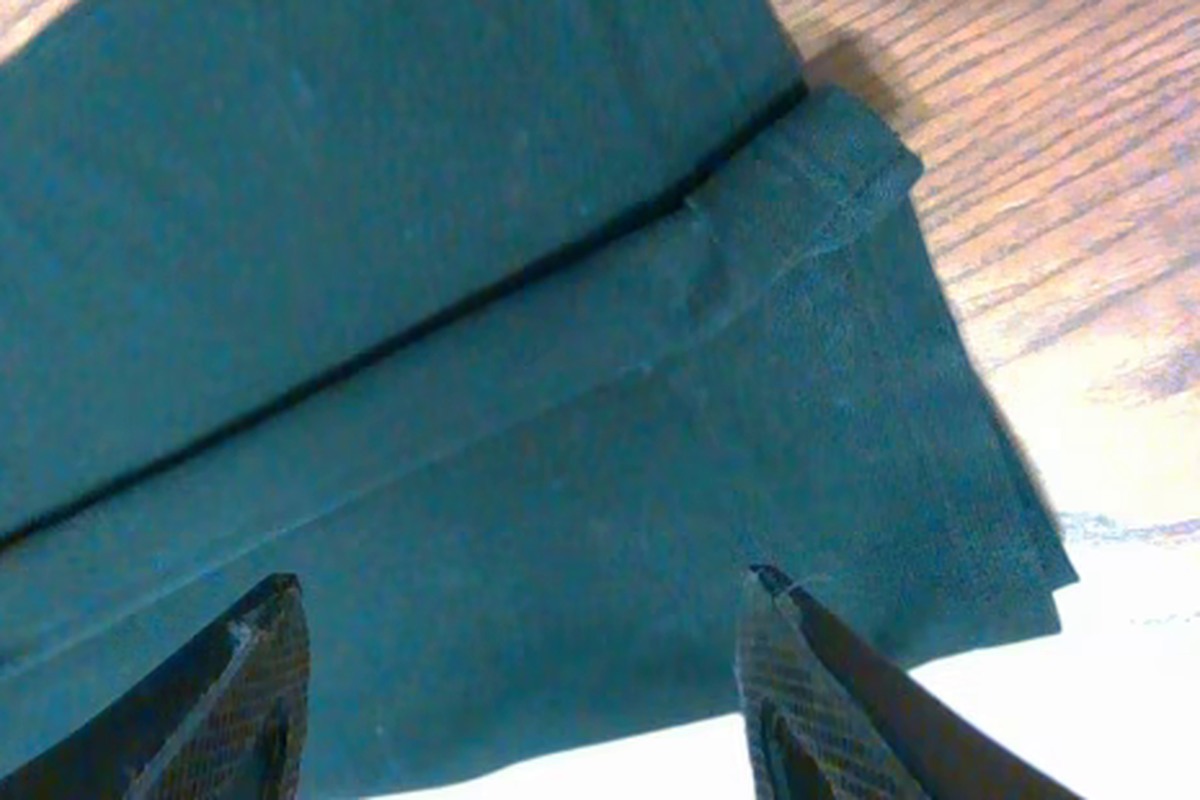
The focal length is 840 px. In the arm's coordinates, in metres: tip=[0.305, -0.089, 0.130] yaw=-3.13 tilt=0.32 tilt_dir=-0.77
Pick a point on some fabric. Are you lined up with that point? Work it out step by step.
Fabric: pixel (383, 282)
Going straight down, the gripper lands at: (638, 355)
Offset right in the image ≈ -0.075 m
Offset up in the image ≈ 0.017 m
Image right, in the arm's axes = (cos(yaw), sin(yaw)) = (cos(-3.13), sin(-3.13)) = (-1.000, -0.012)
Image up, in the arm's axes = (-sin(yaw), cos(yaw)) = (0.012, -1.000)
Move = offset right * image right + offset up * image up = -0.075 * (-1.000, -0.012) + 0.017 * (0.012, -1.000) = (0.075, -0.016) m
New position = tip + move = (0.305, -0.089) + (0.075, -0.016) = (0.380, -0.105) m
Length of the move = sqrt(0.075^2 + (-0.016)^2) = 0.077 m
Lined up (within 0.02 m)? 0.077 >= 0.02, so no
